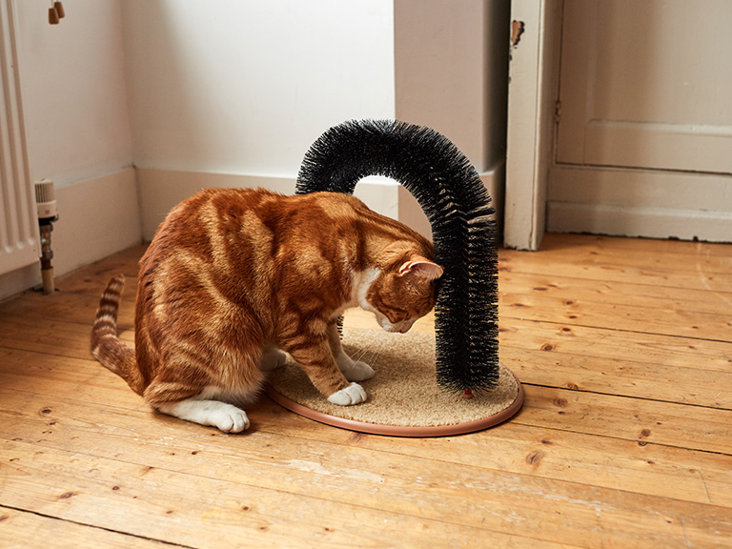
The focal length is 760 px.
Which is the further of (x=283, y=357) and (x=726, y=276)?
(x=726, y=276)

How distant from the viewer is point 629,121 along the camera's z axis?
7.84 feet

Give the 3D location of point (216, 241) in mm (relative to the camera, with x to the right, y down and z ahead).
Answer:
(-265, -58, 1345)

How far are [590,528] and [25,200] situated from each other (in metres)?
1.53

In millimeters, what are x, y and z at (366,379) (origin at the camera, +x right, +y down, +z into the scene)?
(1, 209, 1510)

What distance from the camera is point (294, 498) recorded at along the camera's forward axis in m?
1.15

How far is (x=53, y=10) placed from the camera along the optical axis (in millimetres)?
2030

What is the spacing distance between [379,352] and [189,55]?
4.30ft

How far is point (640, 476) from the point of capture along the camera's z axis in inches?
47.2

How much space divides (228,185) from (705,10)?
1522 millimetres

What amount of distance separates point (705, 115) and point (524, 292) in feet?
2.80

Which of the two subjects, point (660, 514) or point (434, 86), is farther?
point (434, 86)

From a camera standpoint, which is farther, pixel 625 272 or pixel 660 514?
pixel 625 272

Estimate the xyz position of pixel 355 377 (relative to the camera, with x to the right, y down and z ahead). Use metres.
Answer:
(-0.02, 0.20, 1.50)

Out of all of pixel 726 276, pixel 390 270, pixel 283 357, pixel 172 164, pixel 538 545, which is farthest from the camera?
pixel 172 164

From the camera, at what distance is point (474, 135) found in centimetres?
223

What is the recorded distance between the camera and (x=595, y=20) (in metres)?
2.33

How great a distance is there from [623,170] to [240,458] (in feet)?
5.50

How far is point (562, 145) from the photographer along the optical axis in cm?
247

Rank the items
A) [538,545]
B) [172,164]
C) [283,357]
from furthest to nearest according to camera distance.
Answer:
[172,164] → [283,357] → [538,545]

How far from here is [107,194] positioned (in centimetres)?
239

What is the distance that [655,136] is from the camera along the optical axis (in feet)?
7.77

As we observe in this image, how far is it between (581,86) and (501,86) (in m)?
0.25
